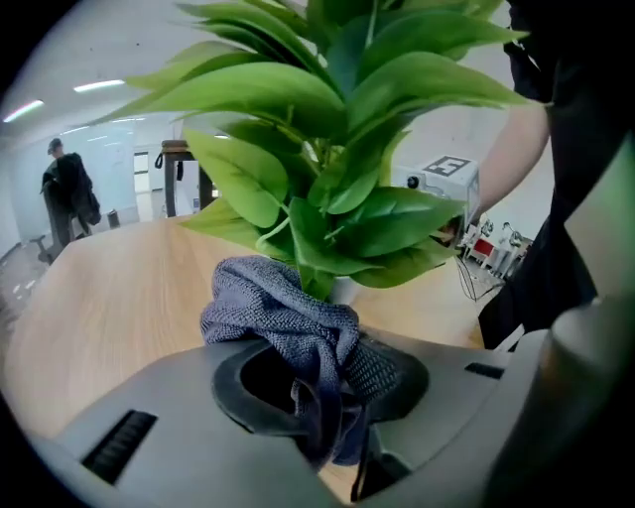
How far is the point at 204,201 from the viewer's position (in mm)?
547

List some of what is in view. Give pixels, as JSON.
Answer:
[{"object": "person", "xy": [63, 189]}, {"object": "bunched grey cloth", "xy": [284, 314]}]
